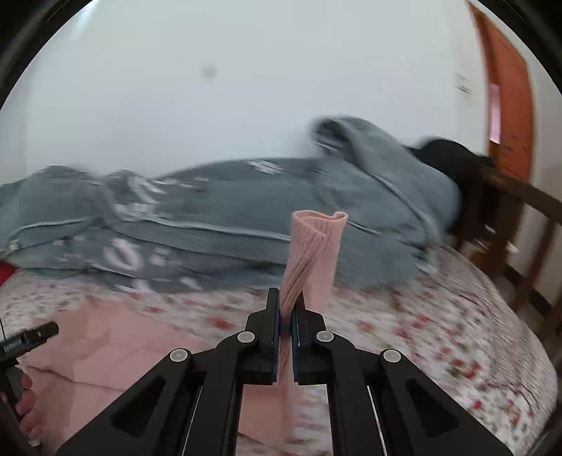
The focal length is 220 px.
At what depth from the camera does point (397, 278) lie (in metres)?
0.37

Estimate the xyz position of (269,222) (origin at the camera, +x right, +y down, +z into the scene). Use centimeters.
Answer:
(-3.0, -3.0, 40.2)

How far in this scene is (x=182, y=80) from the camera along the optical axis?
50.7cm

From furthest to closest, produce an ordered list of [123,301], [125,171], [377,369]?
[125,171] > [123,301] > [377,369]

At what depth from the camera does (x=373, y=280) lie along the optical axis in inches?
15.70

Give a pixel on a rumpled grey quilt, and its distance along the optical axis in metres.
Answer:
(217, 224), 0.391 metres

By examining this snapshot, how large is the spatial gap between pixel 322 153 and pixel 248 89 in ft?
1.15

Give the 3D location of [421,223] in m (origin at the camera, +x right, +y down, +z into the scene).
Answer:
(0.262, -0.030, 0.357)

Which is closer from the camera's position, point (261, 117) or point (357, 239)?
point (357, 239)

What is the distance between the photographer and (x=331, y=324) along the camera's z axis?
355mm

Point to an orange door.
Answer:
[510,88]

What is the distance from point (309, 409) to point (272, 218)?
32.8 cm

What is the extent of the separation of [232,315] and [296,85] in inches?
26.79

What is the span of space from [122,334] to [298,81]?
820mm

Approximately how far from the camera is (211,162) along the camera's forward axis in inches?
25.16

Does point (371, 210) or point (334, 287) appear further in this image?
point (334, 287)

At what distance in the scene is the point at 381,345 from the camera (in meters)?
0.30

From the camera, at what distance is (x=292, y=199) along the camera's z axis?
1.441ft

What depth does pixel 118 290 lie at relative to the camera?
382mm
